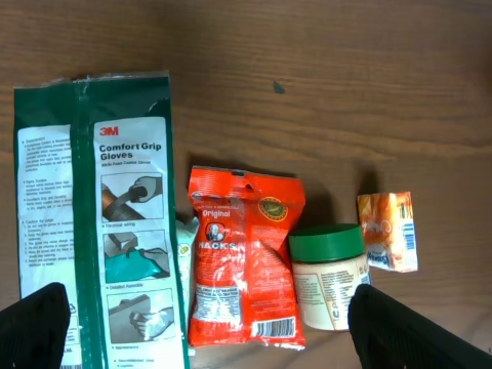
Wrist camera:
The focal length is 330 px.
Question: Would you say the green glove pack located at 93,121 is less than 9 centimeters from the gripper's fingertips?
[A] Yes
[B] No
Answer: B

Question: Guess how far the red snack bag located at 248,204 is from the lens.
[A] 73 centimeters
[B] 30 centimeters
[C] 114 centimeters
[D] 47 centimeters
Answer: B

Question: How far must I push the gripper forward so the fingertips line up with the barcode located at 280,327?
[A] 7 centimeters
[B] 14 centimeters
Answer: B

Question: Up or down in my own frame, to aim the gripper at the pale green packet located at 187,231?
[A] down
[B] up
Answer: A

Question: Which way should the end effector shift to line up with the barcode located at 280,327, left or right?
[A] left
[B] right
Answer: B

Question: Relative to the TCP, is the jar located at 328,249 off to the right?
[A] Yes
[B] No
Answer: A

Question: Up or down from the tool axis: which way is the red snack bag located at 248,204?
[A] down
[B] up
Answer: A

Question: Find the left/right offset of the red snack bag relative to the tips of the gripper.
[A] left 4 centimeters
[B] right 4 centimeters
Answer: B

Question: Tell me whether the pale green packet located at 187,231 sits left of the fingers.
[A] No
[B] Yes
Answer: B

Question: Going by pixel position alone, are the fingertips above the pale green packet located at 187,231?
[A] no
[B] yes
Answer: A

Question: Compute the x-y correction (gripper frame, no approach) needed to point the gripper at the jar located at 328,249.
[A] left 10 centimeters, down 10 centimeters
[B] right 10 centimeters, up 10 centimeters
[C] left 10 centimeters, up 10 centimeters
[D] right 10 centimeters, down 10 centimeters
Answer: D

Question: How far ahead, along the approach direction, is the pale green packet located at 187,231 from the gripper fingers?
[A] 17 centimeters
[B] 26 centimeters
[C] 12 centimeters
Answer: A

